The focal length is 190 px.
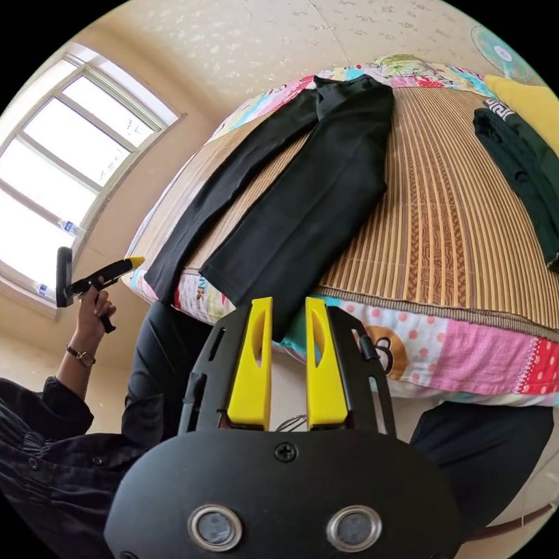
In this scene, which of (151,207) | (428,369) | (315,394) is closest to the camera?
(315,394)

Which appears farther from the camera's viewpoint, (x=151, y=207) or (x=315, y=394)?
(x=151, y=207)

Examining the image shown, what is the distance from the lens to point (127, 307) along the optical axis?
1181 mm

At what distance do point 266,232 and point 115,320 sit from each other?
5.075 ft

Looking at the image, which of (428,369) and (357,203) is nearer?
(428,369)

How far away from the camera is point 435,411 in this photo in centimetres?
17.9

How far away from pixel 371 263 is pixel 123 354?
6.058 ft

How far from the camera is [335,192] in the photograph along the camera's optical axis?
0.784 feet

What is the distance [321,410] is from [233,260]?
0.25 meters

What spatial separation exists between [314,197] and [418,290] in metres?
0.18

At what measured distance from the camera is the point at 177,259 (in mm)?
389

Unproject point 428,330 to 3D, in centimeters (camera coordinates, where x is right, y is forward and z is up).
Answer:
(13.4, 13.4, -4.2)

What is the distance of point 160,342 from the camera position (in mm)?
351

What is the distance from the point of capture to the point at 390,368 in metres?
0.15

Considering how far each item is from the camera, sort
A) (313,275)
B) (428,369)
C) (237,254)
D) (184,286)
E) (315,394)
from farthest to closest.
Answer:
(184,286), (237,254), (313,275), (428,369), (315,394)

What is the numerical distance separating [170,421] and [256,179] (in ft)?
1.66

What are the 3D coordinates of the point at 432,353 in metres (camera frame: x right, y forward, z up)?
(0.139, 0.129, -0.062)

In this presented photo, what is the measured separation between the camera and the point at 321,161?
27.8cm

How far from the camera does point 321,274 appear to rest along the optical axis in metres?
0.21

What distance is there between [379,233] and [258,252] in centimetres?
15.6

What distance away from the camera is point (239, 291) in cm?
24.6

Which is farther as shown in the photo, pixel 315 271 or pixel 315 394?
pixel 315 271

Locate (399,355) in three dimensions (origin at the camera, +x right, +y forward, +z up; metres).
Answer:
(0.114, 0.148, -0.069)
